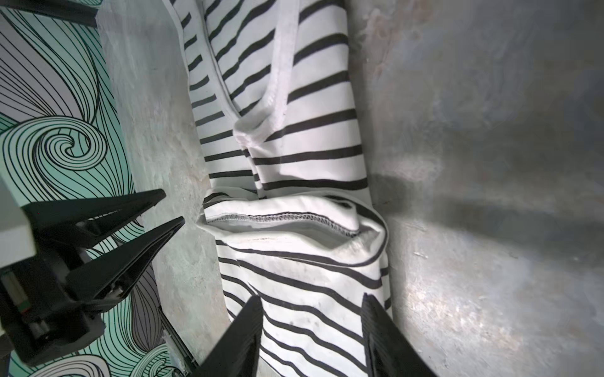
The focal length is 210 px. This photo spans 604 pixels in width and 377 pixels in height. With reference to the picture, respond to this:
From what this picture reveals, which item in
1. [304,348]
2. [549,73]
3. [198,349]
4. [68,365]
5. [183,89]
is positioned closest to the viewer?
[549,73]

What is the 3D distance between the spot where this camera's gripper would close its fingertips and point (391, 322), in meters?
0.04

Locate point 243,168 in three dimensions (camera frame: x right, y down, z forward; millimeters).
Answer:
(-53, -15, 184)

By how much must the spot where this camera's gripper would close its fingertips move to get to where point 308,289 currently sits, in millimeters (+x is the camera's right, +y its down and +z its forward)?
(2, 20, 60)

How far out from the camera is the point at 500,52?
0.262 ft

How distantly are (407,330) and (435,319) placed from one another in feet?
0.07

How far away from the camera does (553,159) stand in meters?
0.08

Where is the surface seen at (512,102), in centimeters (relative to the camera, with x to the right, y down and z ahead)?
(7.9, -3.0, 8.1)

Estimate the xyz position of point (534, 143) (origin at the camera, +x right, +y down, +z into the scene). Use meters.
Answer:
(0.086, -0.015, 0.079)

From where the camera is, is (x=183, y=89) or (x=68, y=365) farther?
(x=68, y=365)

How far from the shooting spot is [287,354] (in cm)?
19.0

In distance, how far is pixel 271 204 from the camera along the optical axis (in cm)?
14.8

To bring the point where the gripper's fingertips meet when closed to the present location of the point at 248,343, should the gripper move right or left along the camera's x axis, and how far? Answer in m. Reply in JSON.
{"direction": "left", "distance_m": 0.022}

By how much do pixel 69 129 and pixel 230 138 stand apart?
559 millimetres

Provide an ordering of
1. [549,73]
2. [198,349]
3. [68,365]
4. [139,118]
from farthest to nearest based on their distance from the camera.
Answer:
[68,365], [198,349], [139,118], [549,73]

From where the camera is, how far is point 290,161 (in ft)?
0.45

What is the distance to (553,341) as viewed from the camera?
3.39 inches

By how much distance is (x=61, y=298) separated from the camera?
0.14 meters

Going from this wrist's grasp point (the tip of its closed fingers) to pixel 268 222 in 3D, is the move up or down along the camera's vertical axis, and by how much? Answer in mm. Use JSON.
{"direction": "up", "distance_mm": 26}

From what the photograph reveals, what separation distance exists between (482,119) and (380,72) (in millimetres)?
49

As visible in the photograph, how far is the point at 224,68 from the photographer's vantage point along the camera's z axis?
0.570 feet

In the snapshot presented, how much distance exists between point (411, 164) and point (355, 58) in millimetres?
60

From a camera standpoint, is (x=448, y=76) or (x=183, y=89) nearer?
(x=448, y=76)

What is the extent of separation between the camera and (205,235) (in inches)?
11.50

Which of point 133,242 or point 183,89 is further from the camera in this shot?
point 183,89

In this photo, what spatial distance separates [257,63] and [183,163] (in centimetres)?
20.9

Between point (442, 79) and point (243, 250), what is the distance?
0.19 m
